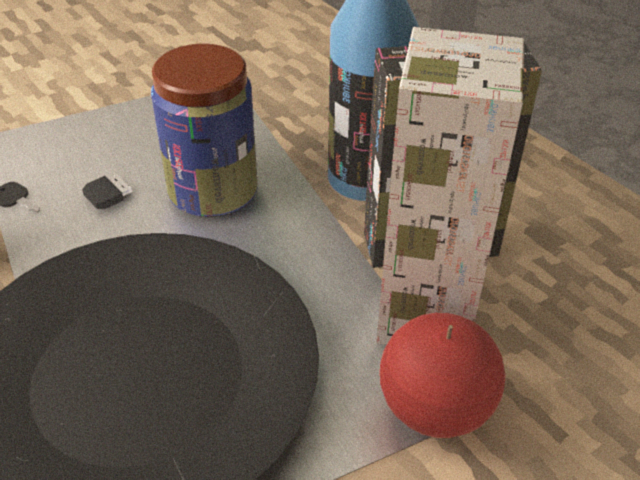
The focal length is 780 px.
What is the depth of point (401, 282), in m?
0.505
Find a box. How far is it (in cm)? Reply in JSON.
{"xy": [448, 172], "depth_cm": 43.8}
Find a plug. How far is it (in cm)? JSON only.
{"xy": [106, 191], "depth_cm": 65.8}
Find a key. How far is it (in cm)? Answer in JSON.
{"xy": [16, 196], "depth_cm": 66.1}
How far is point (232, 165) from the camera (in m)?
0.613
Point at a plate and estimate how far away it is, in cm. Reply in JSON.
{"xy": [152, 363], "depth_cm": 53.3}
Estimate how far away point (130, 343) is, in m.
0.545
